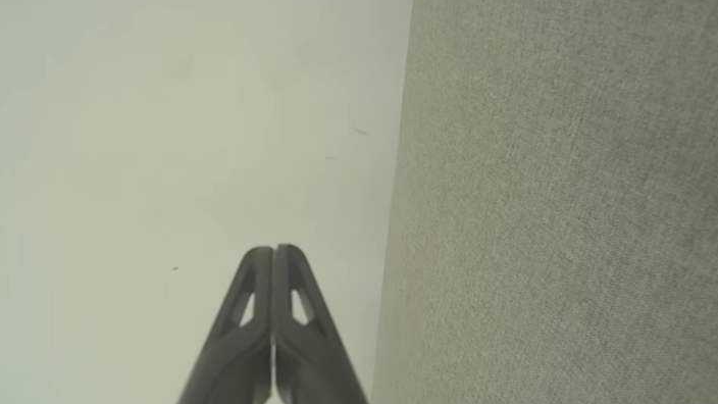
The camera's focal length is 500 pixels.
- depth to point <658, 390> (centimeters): 16.8
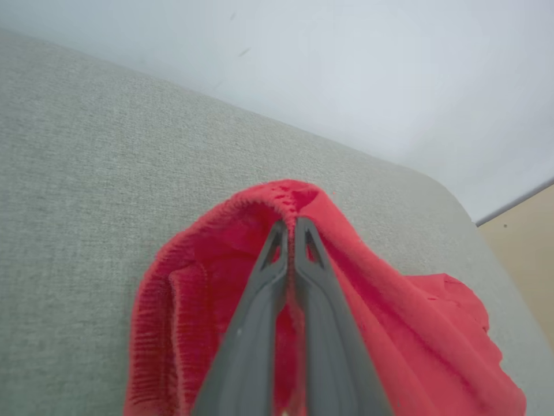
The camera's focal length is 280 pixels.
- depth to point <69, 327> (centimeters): 11.6
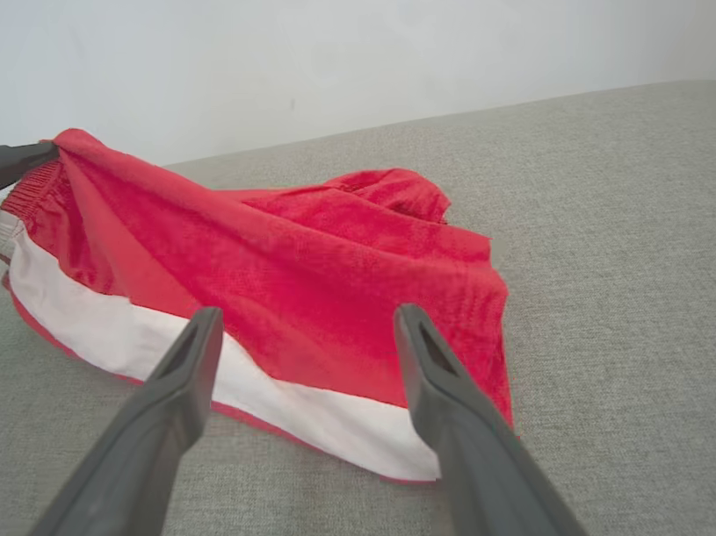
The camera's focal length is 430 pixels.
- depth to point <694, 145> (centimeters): 32.5
